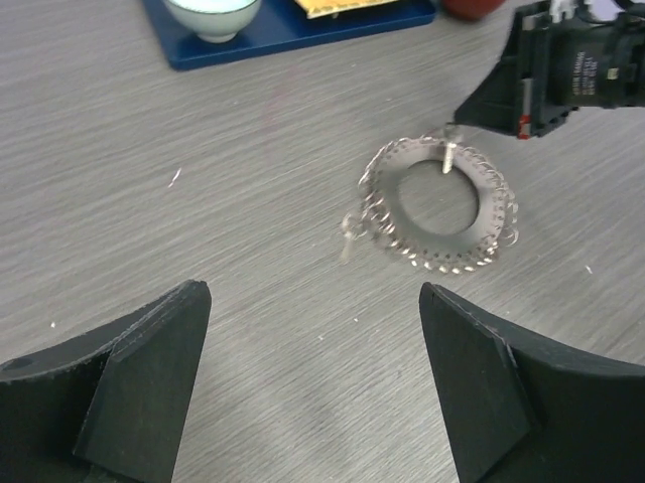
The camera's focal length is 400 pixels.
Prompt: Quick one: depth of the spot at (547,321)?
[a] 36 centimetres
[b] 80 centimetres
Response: a

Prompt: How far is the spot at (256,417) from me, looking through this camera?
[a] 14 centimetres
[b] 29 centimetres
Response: b

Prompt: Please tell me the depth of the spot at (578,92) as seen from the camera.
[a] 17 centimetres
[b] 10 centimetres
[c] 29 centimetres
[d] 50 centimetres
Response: c

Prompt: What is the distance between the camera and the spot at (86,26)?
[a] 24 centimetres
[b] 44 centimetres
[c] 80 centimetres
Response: b

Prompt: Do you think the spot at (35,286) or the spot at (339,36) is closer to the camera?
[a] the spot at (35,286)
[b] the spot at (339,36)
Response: a

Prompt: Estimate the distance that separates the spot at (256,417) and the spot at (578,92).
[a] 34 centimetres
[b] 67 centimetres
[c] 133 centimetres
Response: a

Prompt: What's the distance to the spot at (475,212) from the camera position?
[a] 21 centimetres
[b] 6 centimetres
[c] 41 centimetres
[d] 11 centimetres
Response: c

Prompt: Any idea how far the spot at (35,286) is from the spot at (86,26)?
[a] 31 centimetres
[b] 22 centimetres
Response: a

